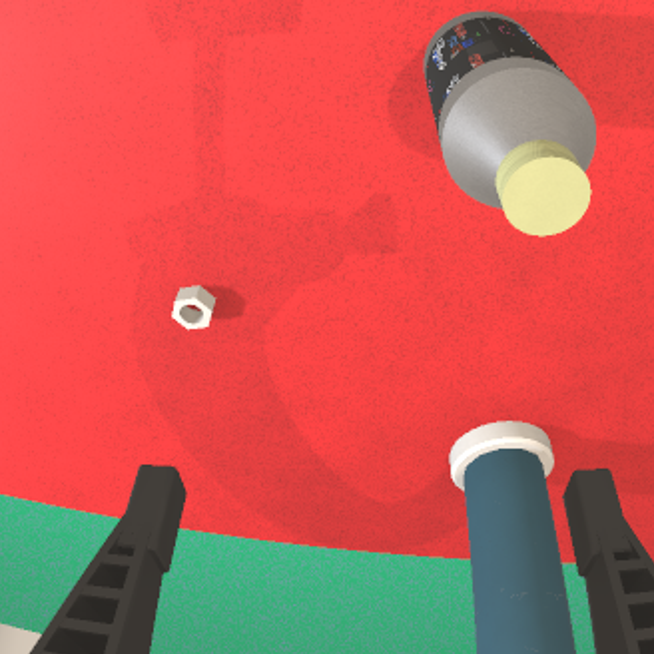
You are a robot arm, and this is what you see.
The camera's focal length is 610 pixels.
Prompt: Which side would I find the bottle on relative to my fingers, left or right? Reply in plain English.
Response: Should be right.

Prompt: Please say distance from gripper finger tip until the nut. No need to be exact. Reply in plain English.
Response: It measures 30 cm.

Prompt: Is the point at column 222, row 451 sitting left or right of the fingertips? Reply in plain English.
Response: Confirmed: left.

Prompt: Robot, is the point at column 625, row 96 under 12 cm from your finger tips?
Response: no

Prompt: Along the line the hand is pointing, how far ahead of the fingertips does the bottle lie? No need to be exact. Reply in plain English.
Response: 12 cm in the pointing direction.

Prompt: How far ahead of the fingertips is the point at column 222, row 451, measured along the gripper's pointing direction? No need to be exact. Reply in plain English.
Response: Something like 25 cm.

